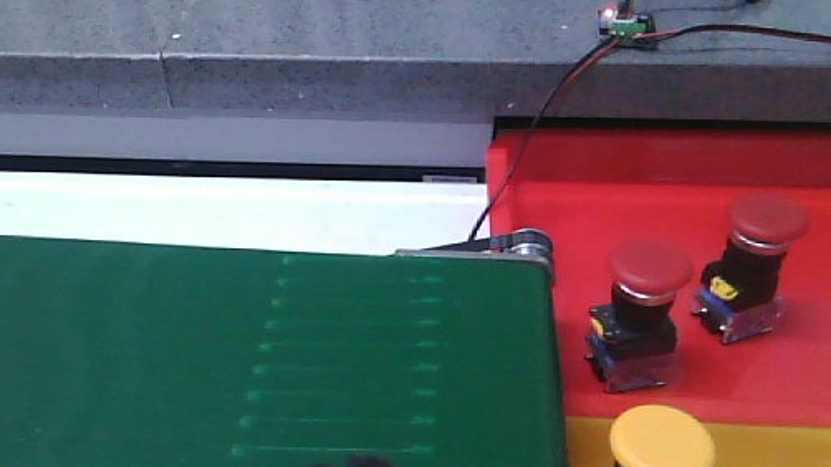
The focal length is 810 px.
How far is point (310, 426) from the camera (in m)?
0.34
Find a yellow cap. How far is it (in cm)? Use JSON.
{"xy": [664, 447], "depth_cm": 31.0}
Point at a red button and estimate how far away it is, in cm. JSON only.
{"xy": [649, 265], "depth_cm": 38.7}
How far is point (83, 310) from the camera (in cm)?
39.5
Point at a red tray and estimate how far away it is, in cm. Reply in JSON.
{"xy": [598, 189], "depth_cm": 56.9}
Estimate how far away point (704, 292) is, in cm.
44.9
